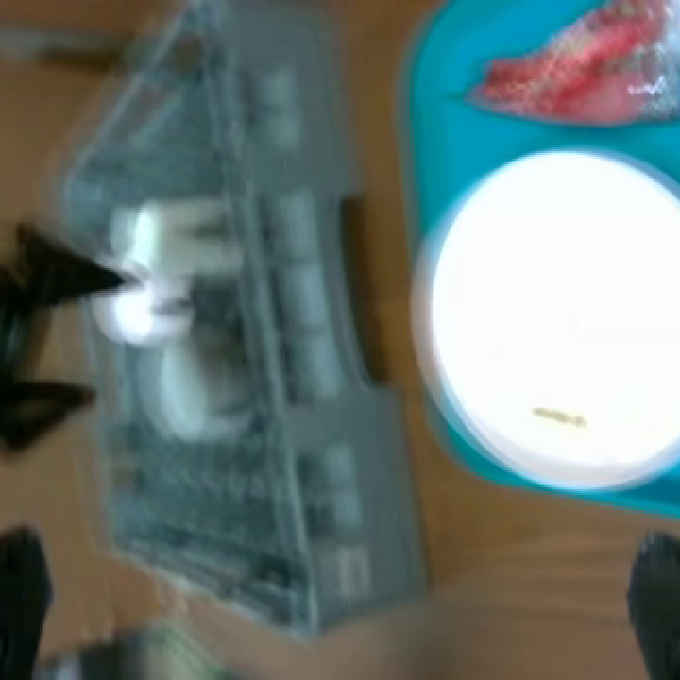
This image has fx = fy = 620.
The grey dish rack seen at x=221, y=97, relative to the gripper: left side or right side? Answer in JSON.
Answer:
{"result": "left"}
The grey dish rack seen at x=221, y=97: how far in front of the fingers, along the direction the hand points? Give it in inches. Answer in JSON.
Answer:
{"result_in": 15.8}
